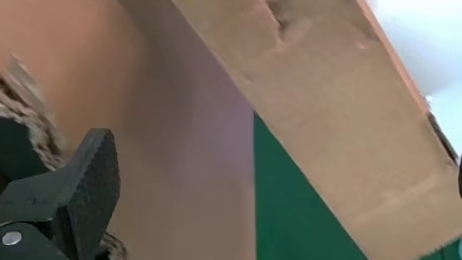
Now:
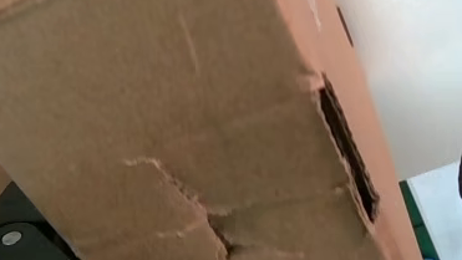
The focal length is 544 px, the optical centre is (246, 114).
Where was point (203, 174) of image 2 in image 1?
out of view
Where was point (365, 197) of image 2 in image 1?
out of view
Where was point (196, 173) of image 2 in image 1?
out of view
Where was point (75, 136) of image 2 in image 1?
out of view
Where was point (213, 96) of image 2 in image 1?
out of view
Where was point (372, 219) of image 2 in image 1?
out of view
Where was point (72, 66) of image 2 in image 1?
out of view
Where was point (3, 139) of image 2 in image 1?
out of view
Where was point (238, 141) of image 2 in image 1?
out of view
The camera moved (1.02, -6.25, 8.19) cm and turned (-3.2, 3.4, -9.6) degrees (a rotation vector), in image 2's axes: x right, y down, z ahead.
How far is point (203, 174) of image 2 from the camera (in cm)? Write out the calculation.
Match in image 1: out of view, so can't triangulate
Depth by eye: about 8.7 cm
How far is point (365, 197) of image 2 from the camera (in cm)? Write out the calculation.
Match in image 1: out of view, so can't triangulate
Depth by eye: about 9.2 cm
